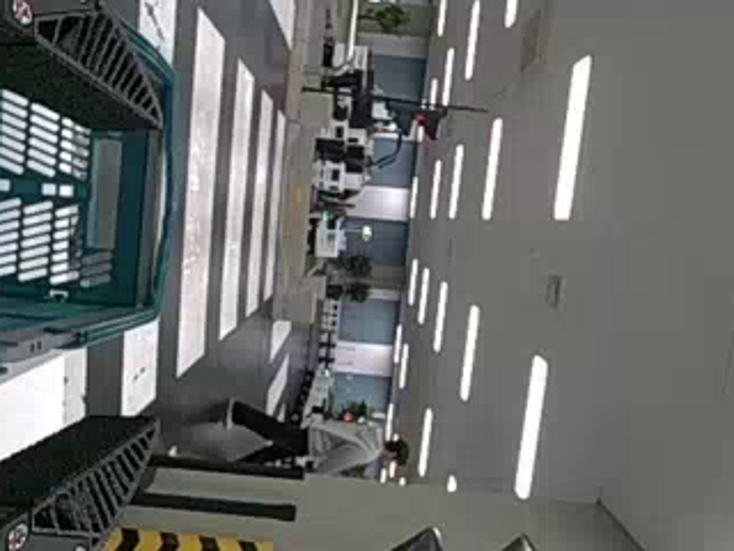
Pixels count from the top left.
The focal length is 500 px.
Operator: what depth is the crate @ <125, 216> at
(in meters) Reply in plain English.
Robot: Somewhere near 0.39 meters.
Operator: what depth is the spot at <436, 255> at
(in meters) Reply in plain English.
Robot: Somewhere near 9.91 meters.
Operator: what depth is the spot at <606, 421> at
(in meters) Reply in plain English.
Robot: Somewhere near 3.13 meters.
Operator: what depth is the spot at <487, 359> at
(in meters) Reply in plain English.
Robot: Somewhere near 5.84 meters.
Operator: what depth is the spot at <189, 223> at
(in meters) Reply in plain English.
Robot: Somewhere near 3.06 meters.
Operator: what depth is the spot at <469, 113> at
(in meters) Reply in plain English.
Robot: Somewhere near 8.22 meters.
